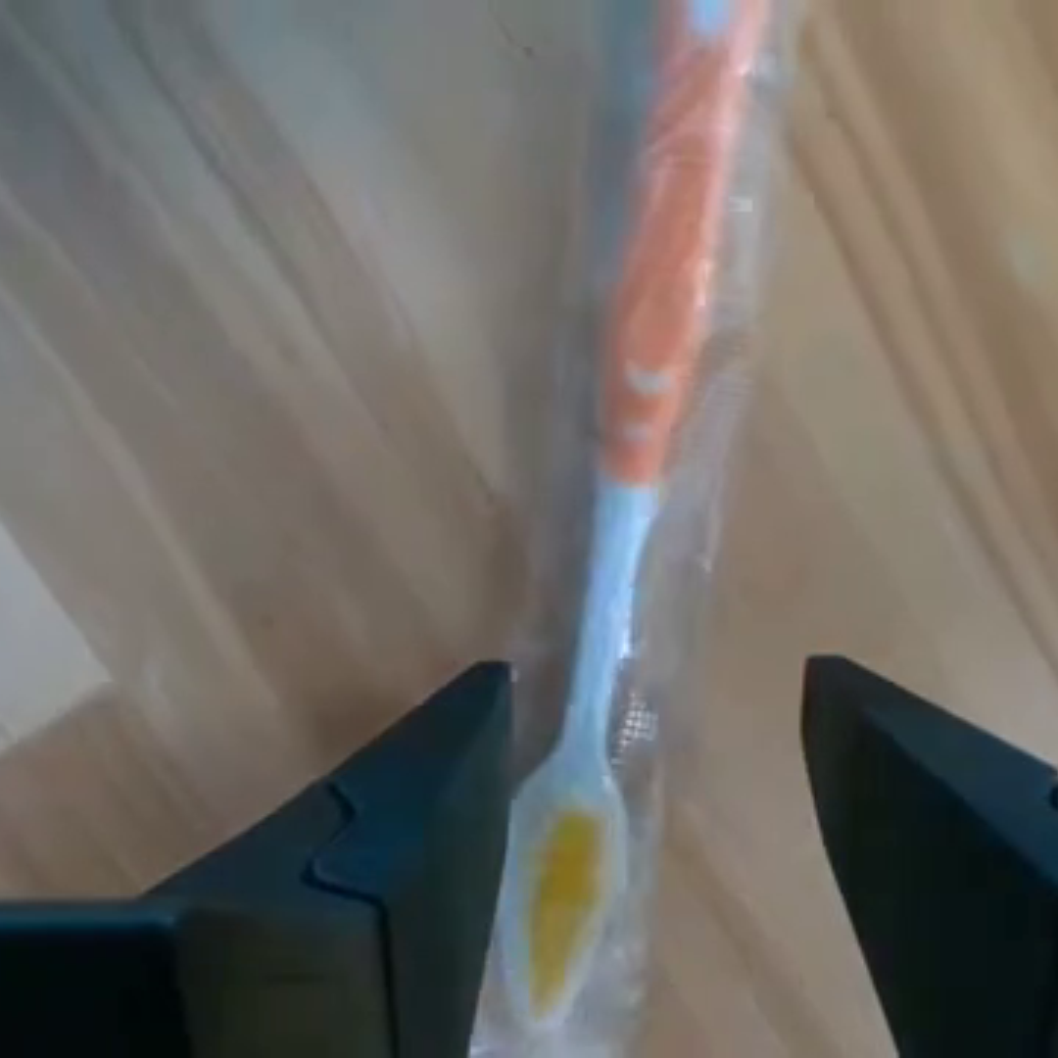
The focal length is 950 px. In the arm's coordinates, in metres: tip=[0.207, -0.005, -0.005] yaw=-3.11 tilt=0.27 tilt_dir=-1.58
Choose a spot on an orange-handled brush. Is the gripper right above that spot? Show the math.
Orange-handled brush: at (624, 559)
Where the gripper would land: (673, 682)
Gap right in the picture ≈ -0.006 m
Gap up in the picture ≈ 0.015 m
Picture right, in the arm's axes = (cos(yaw), sin(yaw)) = (cos(-3.11), sin(-3.11)) = (-1.000, -0.032)
Picture up, in the arm's axes = (-sin(yaw), cos(yaw)) = (0.032, -1.000)
Move = gap right · picture right + gap up · picture up = -0.006 · (-1.000, -0.032) + 0.015 · (0.032, -1.000) = (0.006, -0.015) m
Goal = tip + move = (0.207, -0.005) + (0.006, -0.015) = (0.213, -0.020) m
Distance to move = √(0.006² + (-0.015)²) = 0.016 m
Lined up (within 0.02 m)? 0.016 < 0.02, so yes
